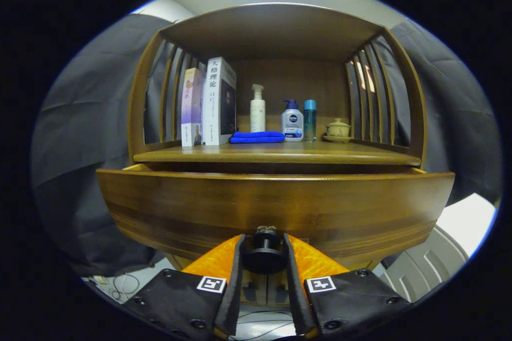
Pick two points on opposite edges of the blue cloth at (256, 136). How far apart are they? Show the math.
Real span ≈ 13.2 cm
Opposite edges: (231, 137), (284, 136)
Apparent span = √((284 − 231)² + (137 − 136)²) = 53 px
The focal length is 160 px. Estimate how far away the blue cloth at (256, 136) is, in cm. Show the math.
Distance = focal length × real span / apparent span = 160 × 13.2 / 53 = 39.8 cm
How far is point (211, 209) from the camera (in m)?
0.144
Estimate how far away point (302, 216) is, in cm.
14.1
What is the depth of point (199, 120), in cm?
37.1
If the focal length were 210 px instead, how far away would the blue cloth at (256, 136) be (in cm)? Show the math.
Distance = focal length × real span / apparent span = 210 × 13.2 / 53 = 52.3 cm
